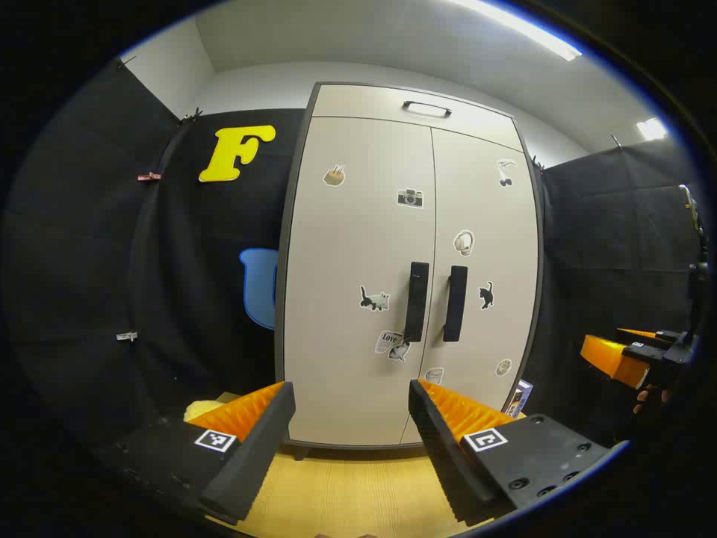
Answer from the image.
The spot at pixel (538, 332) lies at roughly 29.3 inches from the camera.
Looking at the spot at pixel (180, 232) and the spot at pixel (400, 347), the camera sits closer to the spot at pixel (400, 347).
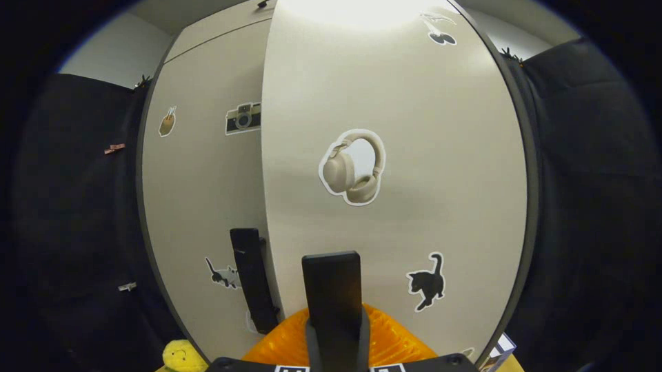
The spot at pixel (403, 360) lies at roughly 2.4 inches from the camera.
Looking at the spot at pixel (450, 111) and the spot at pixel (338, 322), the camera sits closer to the spot at pixel (338, 322).
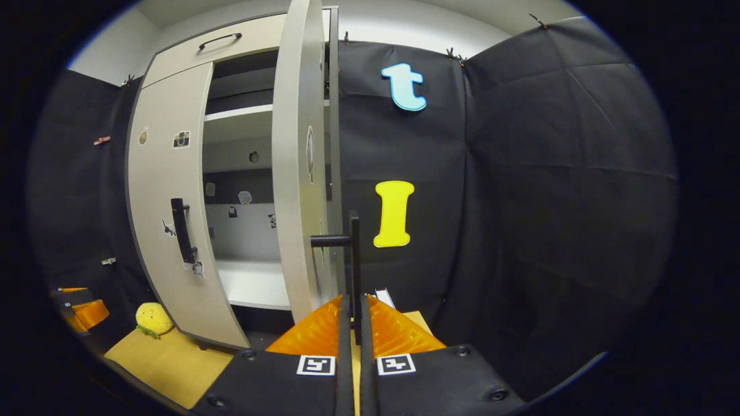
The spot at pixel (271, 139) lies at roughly 22.5 inches from the camera.
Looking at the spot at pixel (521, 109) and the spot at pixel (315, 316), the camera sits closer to the spot at pixel (315, 316).
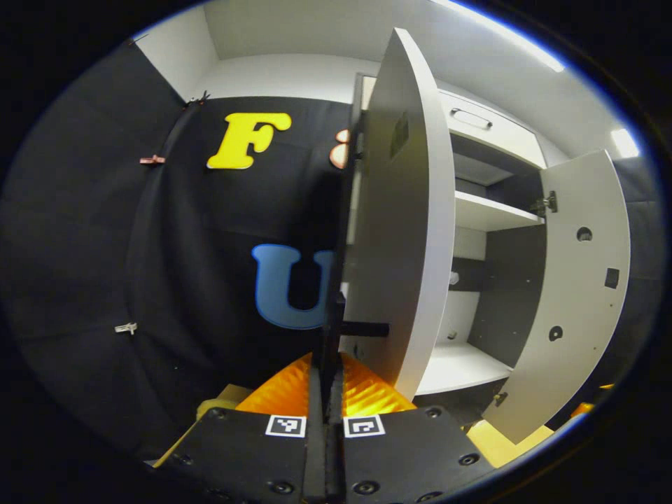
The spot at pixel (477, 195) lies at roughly 25.8 inches from the camera.
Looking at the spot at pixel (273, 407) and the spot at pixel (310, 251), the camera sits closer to the spot at pixel (273, 407).
